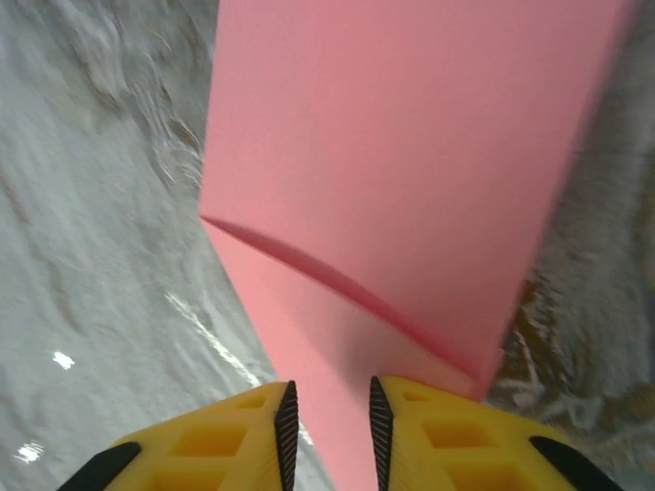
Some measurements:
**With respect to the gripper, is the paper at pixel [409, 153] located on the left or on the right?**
right

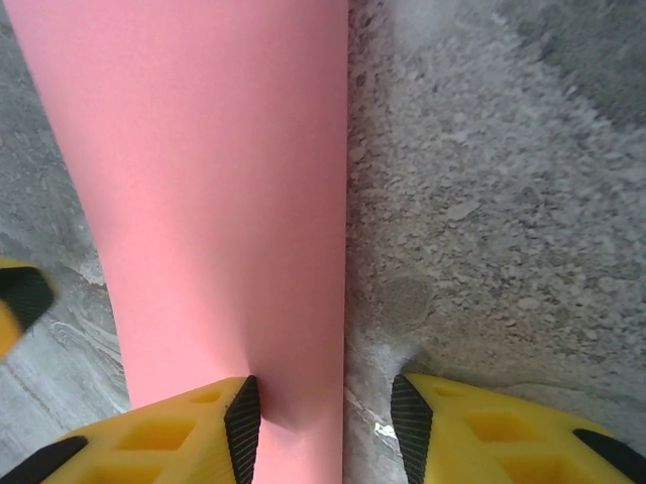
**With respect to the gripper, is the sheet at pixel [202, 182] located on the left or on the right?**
left

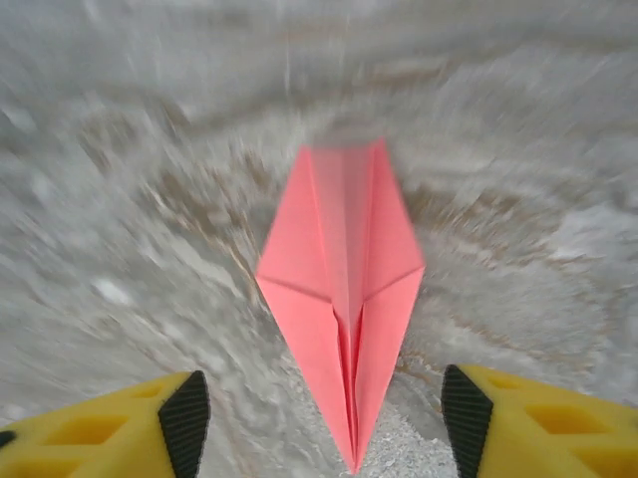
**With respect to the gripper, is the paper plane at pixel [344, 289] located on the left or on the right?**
right

